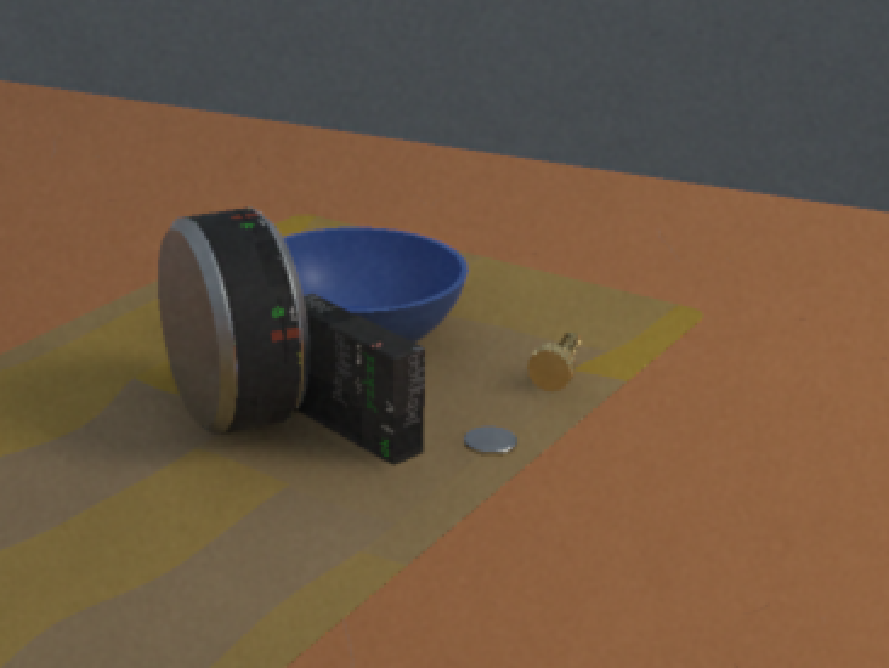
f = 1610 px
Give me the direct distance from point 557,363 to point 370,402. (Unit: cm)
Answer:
9 centimetres
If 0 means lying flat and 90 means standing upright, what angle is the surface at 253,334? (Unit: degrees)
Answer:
73°
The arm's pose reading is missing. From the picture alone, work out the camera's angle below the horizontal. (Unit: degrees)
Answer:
24°
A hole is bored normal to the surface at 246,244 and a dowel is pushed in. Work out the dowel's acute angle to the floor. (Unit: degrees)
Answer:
65°
